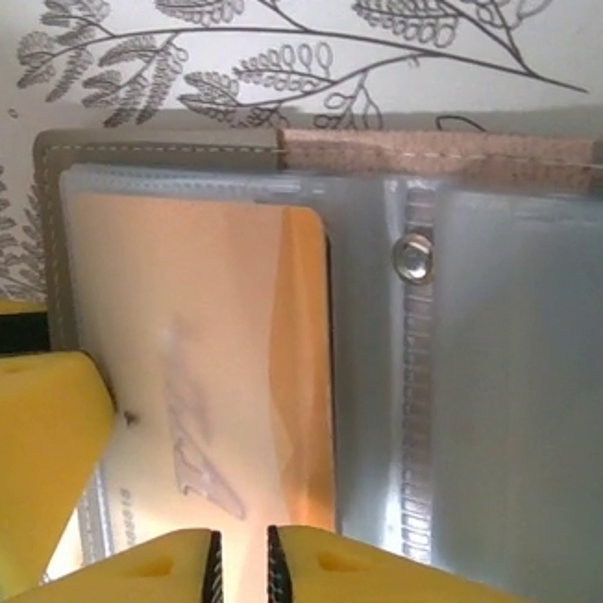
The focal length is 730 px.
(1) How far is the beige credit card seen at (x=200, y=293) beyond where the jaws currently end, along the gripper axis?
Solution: 3.1 centimetres.
